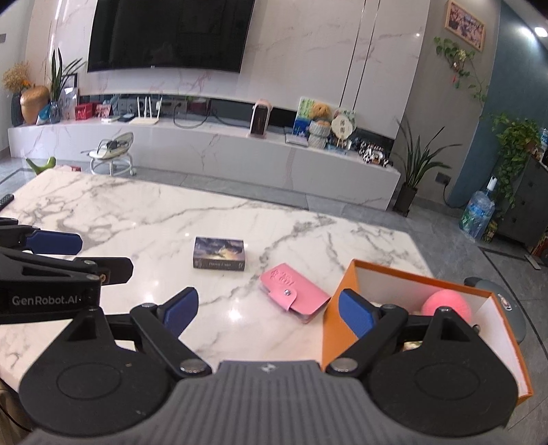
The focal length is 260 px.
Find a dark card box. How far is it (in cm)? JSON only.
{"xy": [219, 254], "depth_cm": 42.5}
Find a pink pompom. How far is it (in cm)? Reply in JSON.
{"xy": [446, 297], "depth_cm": 30.1}
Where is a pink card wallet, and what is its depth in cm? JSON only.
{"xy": [288, 288], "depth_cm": 39.3}
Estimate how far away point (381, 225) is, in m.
1.579
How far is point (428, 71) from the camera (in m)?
1.385
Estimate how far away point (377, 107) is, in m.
1.582
